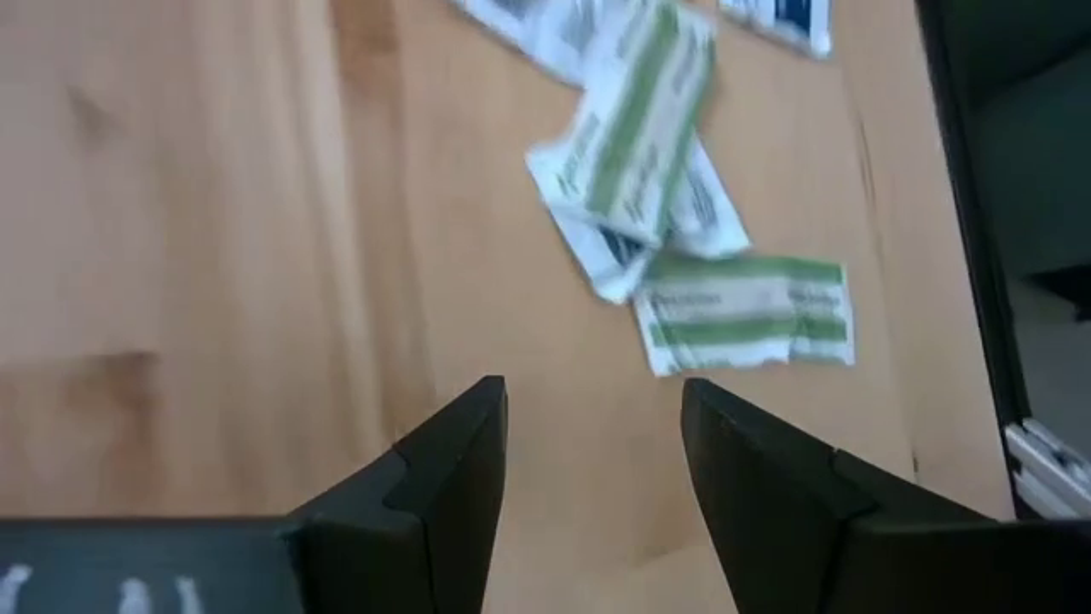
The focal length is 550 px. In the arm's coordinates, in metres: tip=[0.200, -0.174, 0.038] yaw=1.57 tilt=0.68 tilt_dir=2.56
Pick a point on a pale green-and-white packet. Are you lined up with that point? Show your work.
Pale green-and-white packet: pixel (744, 312)
Spot straight below the gripper: (533, 411)
Offset right in the image ≈ 0.068 m
Offset up in the image ≈ 0.030 m
Image right, in the arm's axes = (cos(yaw), sin(yaw)) = (cos(1.57), sin(1.57)) = (0.001, 1.000)
Image up, in the arm's axes = (-sin(yaw), cos(yaw)) = (-1.000, 0.001)
Move = offset right × image right + offset up × image up = 0.068 × (0.001, 1.000) + 0.030 × (-1.000, 0.001) = (-0.030, 0.068) m
Target = tip + move = (0.200, -0.174) + (-0.030, 0.068) = (0.170, -0.106) m
Length of the move = √((-0.030)² + 0.068²) = 0.074 m
Lined up (within 0.02 m)? 0.074 ≥ 0.02, so no
